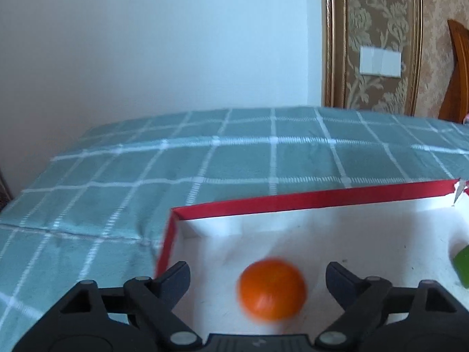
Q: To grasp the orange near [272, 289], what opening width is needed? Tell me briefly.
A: Around 44 mm across.
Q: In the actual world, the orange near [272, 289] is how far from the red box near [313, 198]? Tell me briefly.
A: 103 mm or so.
